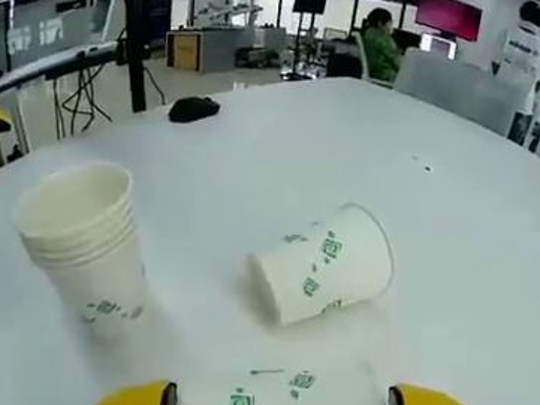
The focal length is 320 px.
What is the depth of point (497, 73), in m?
1.620
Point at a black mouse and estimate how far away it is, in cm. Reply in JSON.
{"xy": [186, 109], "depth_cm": 52.2}
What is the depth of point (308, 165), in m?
0.421
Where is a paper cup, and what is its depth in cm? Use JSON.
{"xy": [329, 266], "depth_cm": 19.3}
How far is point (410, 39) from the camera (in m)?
3.833
